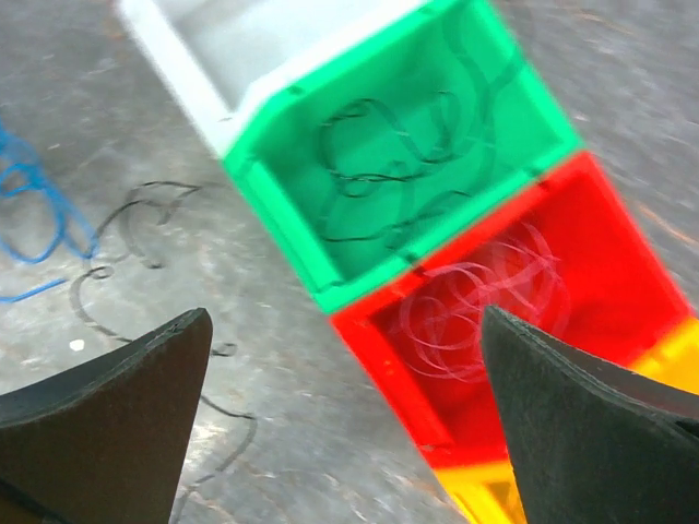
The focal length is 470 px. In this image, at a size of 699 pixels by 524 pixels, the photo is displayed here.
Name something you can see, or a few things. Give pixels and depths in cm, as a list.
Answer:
- red bin (379, 349): 29.1 cm
- green bin (282, 218): 29.2 cm

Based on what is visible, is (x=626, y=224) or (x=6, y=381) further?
(x=6, y=381)

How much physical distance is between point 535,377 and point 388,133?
0.263 metres

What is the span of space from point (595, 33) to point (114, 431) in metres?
0.422

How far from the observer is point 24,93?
320mm

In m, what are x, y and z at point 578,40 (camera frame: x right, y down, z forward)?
(0.178, -0.172, 0.364)

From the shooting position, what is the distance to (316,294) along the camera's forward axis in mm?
298

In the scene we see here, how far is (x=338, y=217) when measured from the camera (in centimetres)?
33.5

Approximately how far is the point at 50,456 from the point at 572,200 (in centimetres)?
29.5

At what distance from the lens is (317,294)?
29.7 cm

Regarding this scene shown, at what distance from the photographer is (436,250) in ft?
0.859

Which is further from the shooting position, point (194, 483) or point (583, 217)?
point (194, 483)

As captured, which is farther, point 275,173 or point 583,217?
point 275,173

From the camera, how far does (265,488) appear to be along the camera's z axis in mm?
323

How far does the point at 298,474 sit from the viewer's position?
1.068 ft

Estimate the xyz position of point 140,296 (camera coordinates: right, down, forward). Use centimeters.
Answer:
(-14.3, 2.4, 32.1)

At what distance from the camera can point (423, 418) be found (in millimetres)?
294

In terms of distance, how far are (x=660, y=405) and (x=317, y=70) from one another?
23.6 centimetres
